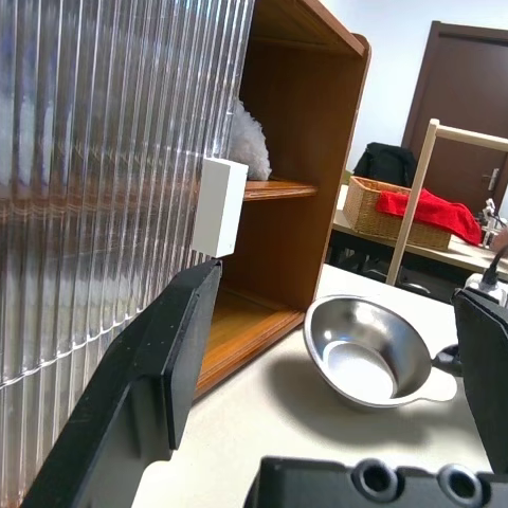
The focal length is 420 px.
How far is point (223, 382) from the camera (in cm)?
38.2
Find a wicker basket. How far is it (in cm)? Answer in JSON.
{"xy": [367, 221], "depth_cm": 115.8}
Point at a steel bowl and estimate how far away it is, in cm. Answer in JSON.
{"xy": [367, 351], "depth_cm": 46.2}
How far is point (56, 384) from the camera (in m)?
0.204
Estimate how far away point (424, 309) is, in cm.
70.1
